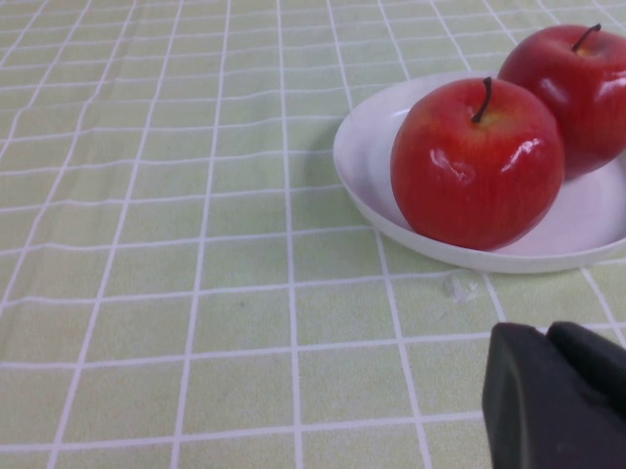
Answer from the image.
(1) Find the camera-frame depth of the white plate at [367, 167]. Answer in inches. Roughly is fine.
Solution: The camera is 14 in from the white plate at [367, 167].
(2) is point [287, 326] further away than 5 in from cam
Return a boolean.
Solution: true
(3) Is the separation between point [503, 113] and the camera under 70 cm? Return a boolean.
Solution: true
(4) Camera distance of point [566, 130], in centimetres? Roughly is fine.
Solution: About 30 cm from the camera.
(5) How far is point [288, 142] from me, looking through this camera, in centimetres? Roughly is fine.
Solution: Approximately 40 cm.
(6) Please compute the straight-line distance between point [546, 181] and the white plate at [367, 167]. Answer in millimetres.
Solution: 124 mm
